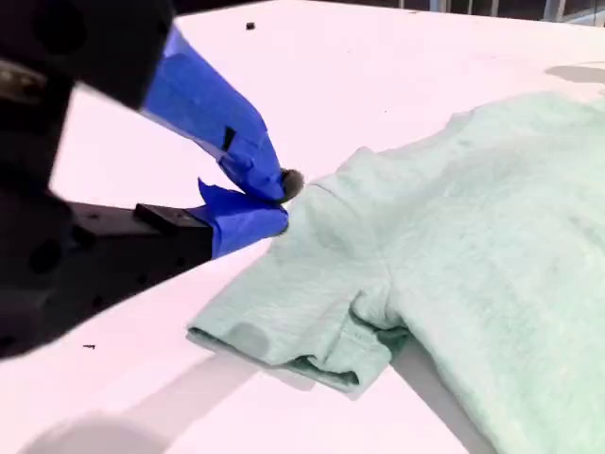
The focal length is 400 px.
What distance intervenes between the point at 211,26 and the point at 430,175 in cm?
70.3

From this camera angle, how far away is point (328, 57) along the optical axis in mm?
524

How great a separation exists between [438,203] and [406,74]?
27.8 cm

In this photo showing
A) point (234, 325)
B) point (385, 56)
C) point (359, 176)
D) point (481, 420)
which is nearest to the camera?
point (481, 420)

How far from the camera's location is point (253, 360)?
15.3 cm

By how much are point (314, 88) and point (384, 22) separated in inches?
12.95

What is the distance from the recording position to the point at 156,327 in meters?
0.17

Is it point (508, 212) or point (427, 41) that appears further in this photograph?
point (427, 41)

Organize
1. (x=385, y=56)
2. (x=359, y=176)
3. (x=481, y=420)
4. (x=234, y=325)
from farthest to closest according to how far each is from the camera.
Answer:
(x=385, y=56) → (x=359, y=176) → (x=234, y=325) → (x=481, y=420)

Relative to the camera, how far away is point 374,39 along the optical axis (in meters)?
0.58

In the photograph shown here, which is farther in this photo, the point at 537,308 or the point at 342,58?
the point at 342,58

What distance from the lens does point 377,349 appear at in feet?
0.50

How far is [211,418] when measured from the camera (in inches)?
5.34

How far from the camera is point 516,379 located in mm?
131

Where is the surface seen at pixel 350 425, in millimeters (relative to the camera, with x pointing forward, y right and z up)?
(130, 8, -71)

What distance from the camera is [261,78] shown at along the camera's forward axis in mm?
473

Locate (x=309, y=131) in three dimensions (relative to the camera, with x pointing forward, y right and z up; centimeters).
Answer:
(32.9, -1.1, 7.8)

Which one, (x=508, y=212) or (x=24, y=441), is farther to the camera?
(x=508, y=212)

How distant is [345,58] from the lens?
1.681 ft

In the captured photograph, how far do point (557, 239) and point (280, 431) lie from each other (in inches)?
5.42

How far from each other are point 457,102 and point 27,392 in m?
0.34

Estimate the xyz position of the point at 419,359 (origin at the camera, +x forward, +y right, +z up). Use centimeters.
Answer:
(14.7, 3.4, -5.6)

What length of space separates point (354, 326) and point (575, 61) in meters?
0.40
